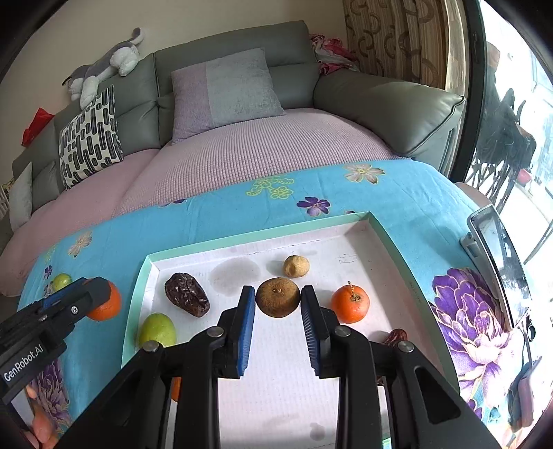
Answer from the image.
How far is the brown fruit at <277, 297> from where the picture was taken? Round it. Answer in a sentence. From where the picture was taken, the brown fruit at <277, 297> is about 12 centimeters away.
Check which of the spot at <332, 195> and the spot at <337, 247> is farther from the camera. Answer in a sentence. Between the spot at <332, 195> and the spot at <337, 247>, the more distant from the lens is the spot at <332, 195>.
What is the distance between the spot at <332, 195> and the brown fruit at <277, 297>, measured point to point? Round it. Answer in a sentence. The vector from the spot at <332, 195> to the brown fruit at <277, 297> has a length of 24 centimeters.
